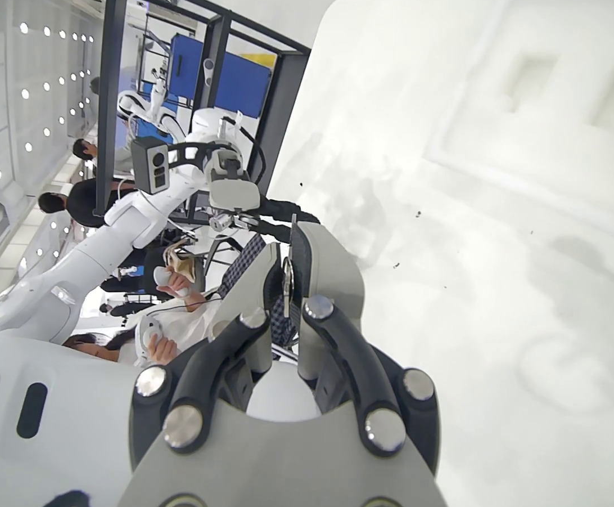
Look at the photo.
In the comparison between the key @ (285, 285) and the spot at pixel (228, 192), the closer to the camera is the key @ (285, 285).
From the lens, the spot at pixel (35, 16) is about 3.57m away.
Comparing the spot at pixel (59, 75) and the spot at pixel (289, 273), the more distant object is the spot at pixel (59, 75).
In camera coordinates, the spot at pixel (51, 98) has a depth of 4.41m.
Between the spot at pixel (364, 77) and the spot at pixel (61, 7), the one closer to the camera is the spot at pixel (364, 77).
